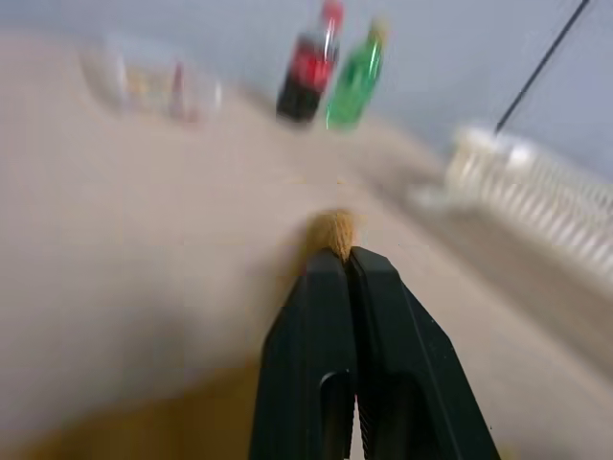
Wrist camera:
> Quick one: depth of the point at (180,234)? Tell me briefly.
24.5 cm or so.
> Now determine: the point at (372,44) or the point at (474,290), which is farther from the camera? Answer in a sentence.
I'd go with the point at (372,44).
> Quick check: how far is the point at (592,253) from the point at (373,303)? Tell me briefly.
About 31.5 cm apart.
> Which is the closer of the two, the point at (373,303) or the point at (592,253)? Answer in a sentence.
I'd say the point at (373,303).
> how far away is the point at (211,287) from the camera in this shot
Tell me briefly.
Approximately 21.5 cm.
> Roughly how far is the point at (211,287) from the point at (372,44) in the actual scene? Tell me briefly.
Around 47.9 cm.
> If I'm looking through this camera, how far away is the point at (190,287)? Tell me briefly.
About 20.9 cm.
